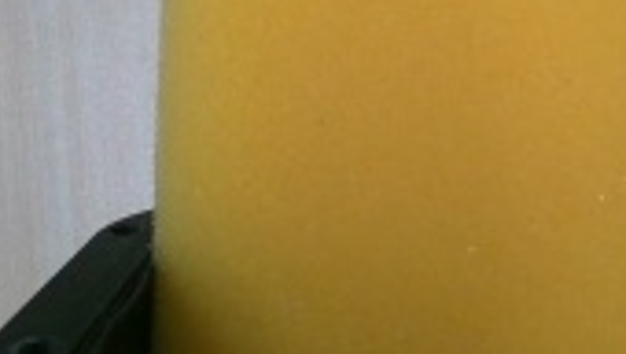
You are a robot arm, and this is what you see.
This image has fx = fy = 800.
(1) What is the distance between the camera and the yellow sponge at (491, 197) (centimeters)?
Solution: The yellow sponge at (491, 197) sits about 6.5 centimeters away.
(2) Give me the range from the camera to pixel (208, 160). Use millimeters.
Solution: About 72 millimeters from the camera.
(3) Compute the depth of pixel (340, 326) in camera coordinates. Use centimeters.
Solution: 6.6 centimeters, roughly.
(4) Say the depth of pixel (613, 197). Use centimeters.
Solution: About 6.4 centimeters from the camera.
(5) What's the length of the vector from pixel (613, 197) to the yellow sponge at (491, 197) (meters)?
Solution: It's about 0.010 meters.
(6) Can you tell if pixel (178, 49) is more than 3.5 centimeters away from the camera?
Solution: yes
